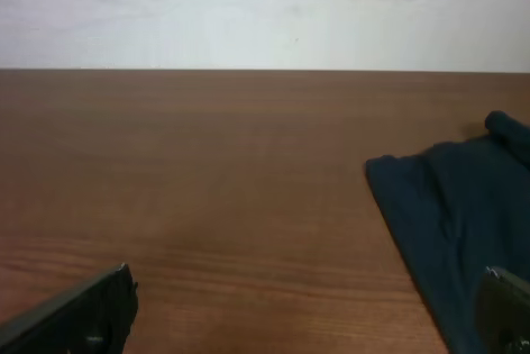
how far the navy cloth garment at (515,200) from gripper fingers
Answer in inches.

about 12.2 inches

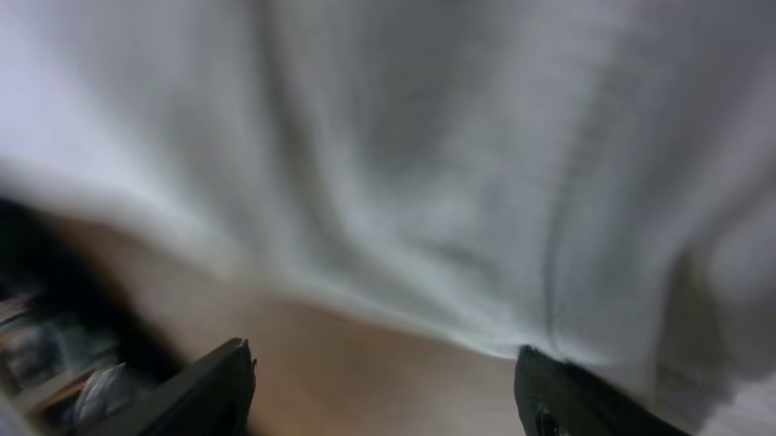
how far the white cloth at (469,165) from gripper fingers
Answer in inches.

about 2.0 inches

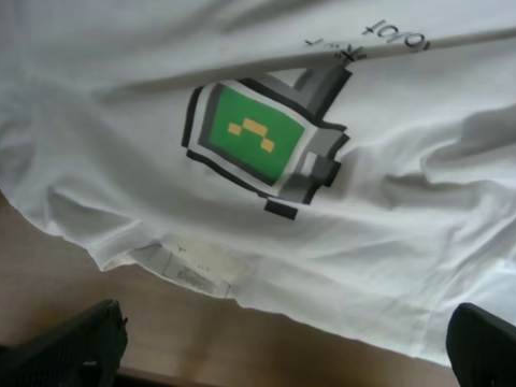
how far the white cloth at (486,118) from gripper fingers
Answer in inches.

about 7.6 inches

